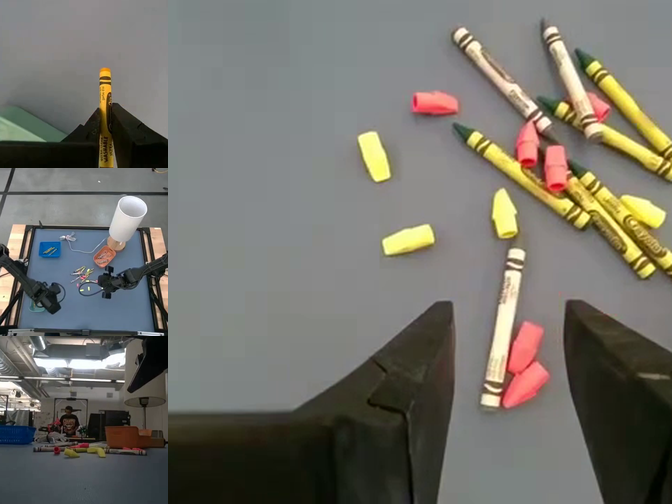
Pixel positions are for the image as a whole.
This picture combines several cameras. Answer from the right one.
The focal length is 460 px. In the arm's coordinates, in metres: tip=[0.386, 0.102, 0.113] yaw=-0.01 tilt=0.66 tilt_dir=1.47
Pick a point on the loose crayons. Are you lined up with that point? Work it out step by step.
Loose crayons: at (604, 196)
Where the gripper would land, going straight down: (474, 362)
Gap right in the image ≈ 0.069 m
Gap up in the image ≈ 0.087 m
Image right, in the arm's axes = (cos(yaw), sin(yaw)) = (cos(-0.01), sin(-0.01)) = (1.000, -0.010)
Image up, in the arm's axes = (-sin(yaw), cos(yaw)) = (0.010, 1.000)
Move = gap right × image right + gap up × image up = 0.069 × (1.000, -0.010) + 0.087 × (0.010, 1.000) = (0.070, 0.086) m
Target = tip + move = (0.386, 0.102) + (0.070, 0.086) = (0.456, 0.188) m
Distance to move = √(0.070² + 0.086²) = 0.111 m
Lined up (within 0.02 m)? 0.111 ≥ 0.02, so no
